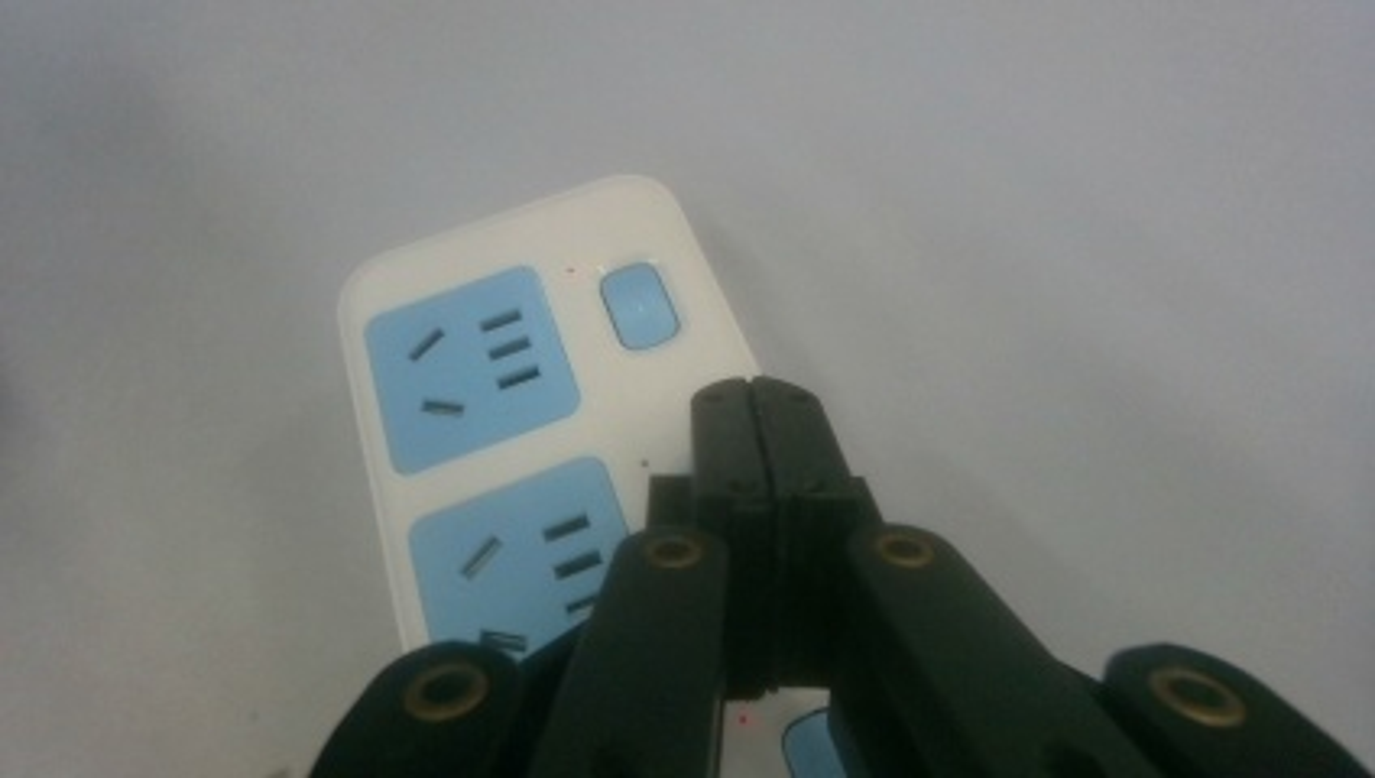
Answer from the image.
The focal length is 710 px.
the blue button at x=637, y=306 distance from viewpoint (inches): 5
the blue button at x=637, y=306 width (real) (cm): 1
